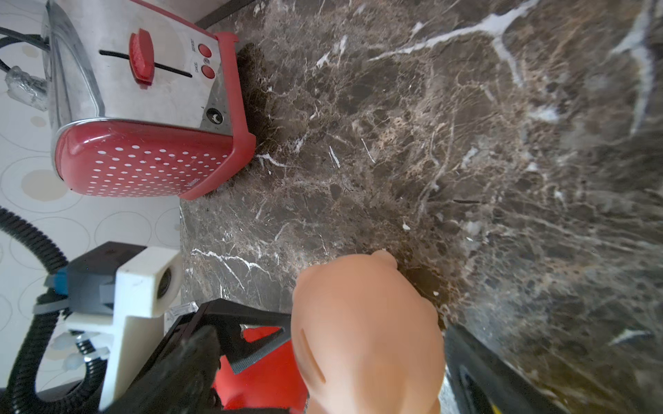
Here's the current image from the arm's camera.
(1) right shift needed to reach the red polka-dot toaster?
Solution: no
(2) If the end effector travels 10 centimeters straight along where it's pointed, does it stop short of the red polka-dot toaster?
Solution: yes
